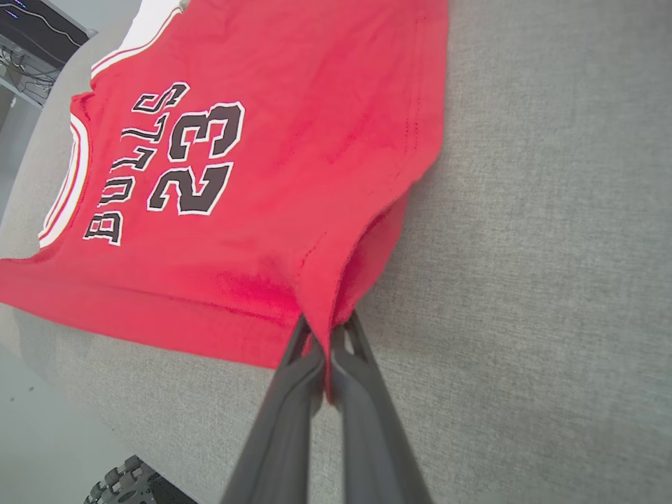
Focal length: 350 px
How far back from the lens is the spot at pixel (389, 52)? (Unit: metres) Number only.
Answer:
0.188
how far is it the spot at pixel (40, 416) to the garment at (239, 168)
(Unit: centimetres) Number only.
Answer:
120.7
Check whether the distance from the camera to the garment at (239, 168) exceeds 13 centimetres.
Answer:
yes
